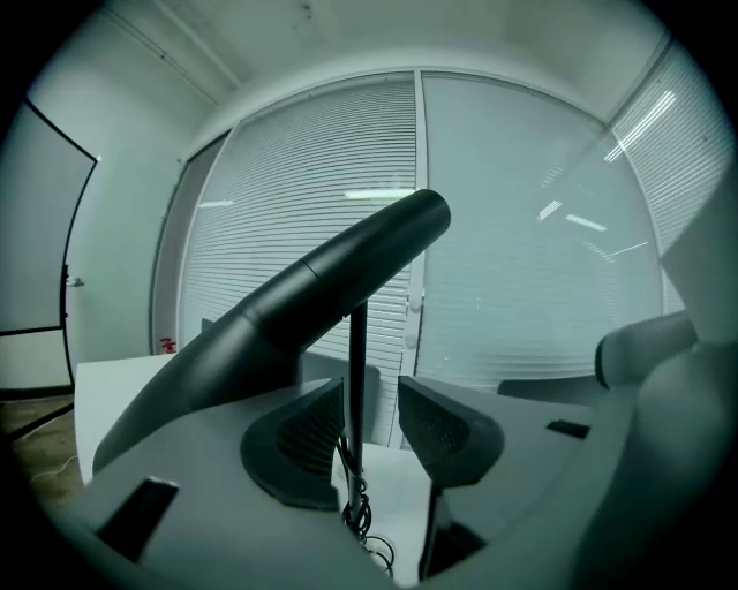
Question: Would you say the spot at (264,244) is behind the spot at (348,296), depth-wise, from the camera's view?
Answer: yes

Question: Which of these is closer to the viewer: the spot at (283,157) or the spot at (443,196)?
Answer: the spot at (443,196)

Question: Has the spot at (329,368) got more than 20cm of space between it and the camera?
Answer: yes

